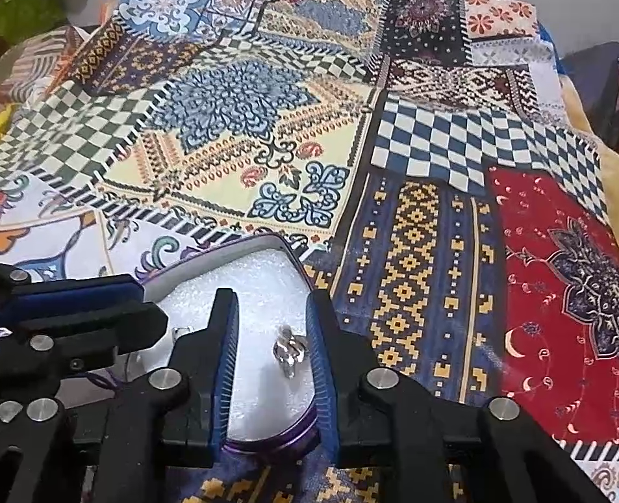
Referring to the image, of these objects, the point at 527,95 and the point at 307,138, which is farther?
the point at 527,95

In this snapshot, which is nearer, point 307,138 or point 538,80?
point 307,138

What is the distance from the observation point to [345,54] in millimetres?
464

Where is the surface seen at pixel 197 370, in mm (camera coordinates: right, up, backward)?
(-24, -27, -84)

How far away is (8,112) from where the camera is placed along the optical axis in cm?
52.8

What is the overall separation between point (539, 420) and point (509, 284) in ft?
0.244

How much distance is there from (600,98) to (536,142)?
1.009 m

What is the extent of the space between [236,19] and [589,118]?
43.24 inches

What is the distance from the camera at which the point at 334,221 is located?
232mm

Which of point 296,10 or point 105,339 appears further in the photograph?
point 296,10

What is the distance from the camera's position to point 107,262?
0.222 m

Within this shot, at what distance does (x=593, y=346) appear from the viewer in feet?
0.556

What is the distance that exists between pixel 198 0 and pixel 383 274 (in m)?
0.504

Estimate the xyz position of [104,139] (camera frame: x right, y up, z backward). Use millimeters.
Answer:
(-162, 87, -280)

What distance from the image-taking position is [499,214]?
23.1cm

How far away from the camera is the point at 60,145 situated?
10.28 inches

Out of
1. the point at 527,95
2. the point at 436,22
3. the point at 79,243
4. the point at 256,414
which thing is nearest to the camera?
the point at 256,414

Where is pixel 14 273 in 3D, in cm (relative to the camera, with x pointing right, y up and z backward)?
(-10.3, -1.1, -11.4)

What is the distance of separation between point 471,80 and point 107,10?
2.028 feet

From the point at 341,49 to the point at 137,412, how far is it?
50.1 cm

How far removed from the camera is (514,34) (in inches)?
18.31

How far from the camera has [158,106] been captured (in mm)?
299

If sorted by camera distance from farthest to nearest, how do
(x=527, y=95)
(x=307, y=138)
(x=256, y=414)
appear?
(x=527, y=95)
(x=307, y=138)
(x=256, y=414)
